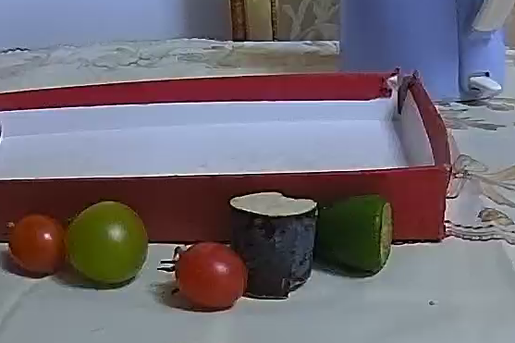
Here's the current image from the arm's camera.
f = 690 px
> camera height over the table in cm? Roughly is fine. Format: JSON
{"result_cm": 14}
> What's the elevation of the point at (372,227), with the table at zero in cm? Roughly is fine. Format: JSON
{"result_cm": 2}
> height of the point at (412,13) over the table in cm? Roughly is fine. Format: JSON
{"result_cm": 7}
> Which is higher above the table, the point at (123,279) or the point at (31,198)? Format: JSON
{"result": "point at (31,198)"}
